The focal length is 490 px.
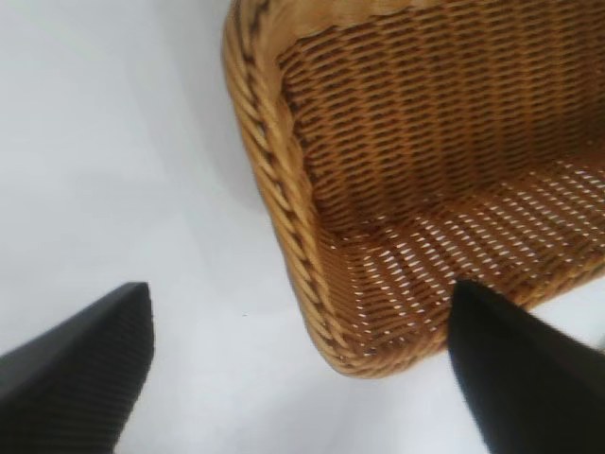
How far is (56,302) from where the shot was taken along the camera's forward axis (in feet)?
0.875

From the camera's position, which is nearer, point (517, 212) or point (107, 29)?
point (107, 29)

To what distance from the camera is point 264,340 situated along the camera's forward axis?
0.319 meters

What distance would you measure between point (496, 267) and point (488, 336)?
17.6 centimetres

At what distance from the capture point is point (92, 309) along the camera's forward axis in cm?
10.2

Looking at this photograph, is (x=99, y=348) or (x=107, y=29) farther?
(x=107, y=29)

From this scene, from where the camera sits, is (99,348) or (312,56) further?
(312,56)

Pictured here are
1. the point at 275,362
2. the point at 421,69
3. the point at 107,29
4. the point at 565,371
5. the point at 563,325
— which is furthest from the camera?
the point at 563,325

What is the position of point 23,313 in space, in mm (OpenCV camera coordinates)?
(-152, 53, 263)

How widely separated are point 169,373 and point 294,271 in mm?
145

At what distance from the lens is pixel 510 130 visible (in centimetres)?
30.9

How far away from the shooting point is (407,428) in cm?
40.0

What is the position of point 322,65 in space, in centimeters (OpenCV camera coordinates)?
(0.7, -7.7, 25.2)

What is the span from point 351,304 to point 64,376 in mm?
183

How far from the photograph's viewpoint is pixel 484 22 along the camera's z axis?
0.893 feet

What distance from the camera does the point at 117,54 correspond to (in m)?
0.241

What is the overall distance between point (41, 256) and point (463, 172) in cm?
24.9

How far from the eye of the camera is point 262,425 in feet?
1.133

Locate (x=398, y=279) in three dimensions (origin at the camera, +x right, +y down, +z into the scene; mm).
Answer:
(51, 37, 275)

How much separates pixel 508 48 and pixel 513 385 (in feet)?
0.796

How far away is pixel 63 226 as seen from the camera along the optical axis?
256 mm

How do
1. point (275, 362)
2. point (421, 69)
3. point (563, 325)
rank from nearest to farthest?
1. point (421, 69)
2. point (275, 362)
3. point (563, 325)

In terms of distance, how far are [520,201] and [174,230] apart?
212mm
